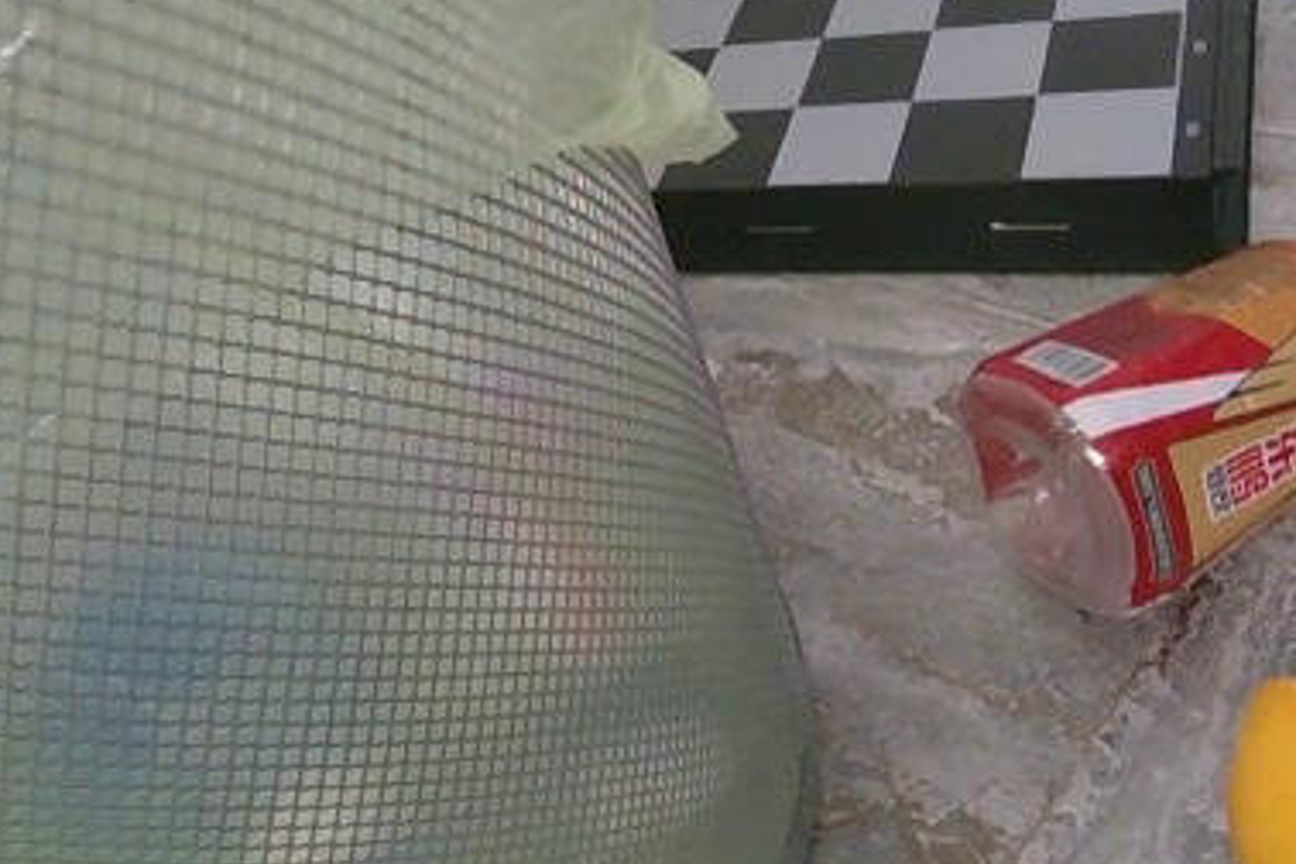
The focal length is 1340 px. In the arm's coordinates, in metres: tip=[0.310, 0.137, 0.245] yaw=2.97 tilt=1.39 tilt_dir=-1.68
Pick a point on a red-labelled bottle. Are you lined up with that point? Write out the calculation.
Red-labelled bottle: pixel (1153, 430)
Spot straight below the gripper: below the image
Gap right in the image ≈ 0.077 m
Gap up in the image ≈ 0.153 m
Image right, in the arm's axes = (cos(yaw), sin(yaw)) = (cos(2.97), sin(2.97)) = (-0.985, 0.171)
Image up, in the arm's axes = (-sin(yaw), cos(yaw)) = (-0.171, -0.985)
Move = gap right · image right + gap up · image up = 0.077 · (-0.985, 0.171) + 0.153 · (-0.171, -0.985) = (-0.102, -0.138) m
Target = tip + move = (0.310, 0.137) + (-0.102, -0.138) = (0.208, -0.001) m
Length of the move = √((-0.102)² + (-0.138)²) = 0.172 m
Lined up (within 0.02 m)? 0.172 ≥ 0.02, so no
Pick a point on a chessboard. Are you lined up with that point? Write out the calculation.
Chessboard: pixel (992, 77)
Spot straight below the gripper: below the image
Gap right in the image ≈ 0.086 m
Gap up in the image ≈ 0.328 m
Image right, in the arm's axes = (cos(yaw), sin(yaw)) = (cos(2.97), sin(2.97)) = (-0.985, 0.171)
Image up, in the arm's axes = (-sin(yaw), cos(yaw)) = (-0.171, -0.985)
Move = gap right · image right + gap up · image up = 0.086 · (-0.985, 0.171) + 0.328 · (-0.171, -0.985) = (-0.141, -0.308) m
Target = tip + move = (0.310, 0.137) + (-0.141, -0.308) = (0.169, -0.171) m
Length of the move = √((-0.141)² + (-0.308)²) = 0.339 m
Lined up (within 0.02 m)? 0.339 ≥ 0.02, so no
